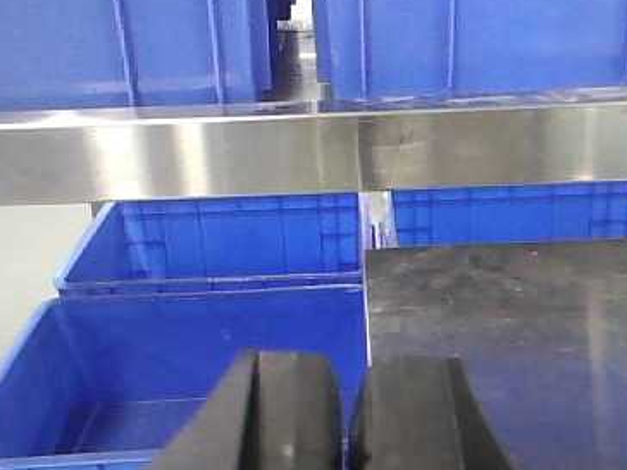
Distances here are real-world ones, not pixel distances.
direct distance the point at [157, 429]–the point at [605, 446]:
0.752 metres
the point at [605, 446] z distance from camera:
0.411 metres
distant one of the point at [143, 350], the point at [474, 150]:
the point at [143, 350]
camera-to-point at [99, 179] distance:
0.602 metres
